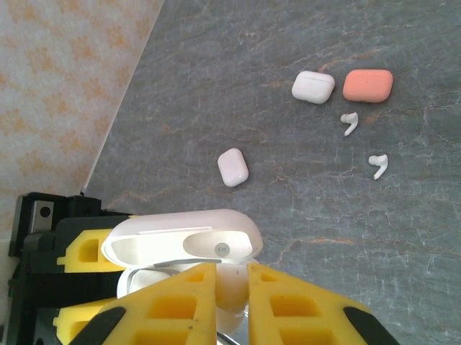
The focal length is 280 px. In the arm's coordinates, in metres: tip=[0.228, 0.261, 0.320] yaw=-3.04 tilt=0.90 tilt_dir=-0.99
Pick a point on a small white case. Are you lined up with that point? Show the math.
Small white case: at (233, 167)
Where the gripper would land, going straight down: (234, 275)
Offset right in the picture ≈ -0.164 m
Offset up in the picture ≈ 0.146 m
Picture right, in the arm's axes = (cos(yaw), sin(yaw)) = (cos(-3.04), sin(-3.04)) = (-0.995, -0.101)
Picture up, in the arm's axes = (-sin(yaw), cos(yaw)) = (0.101, -0.995)
Move = offset right × picture right + offset up × picture up = -0.164 × (-0.995, -0.101) + 0.146 × (0.101, -0.995) = (0.178, -0.129) m
Target = tip + move = (0.228, 0.261) + (0.178, -0.129) = (0.406, 0.132) m
Length of the move = √(0.178² + (-0.129)²) = 0.220 m
Lined up (within 0.02 m)? 0.220 ≥ 0.02, so no
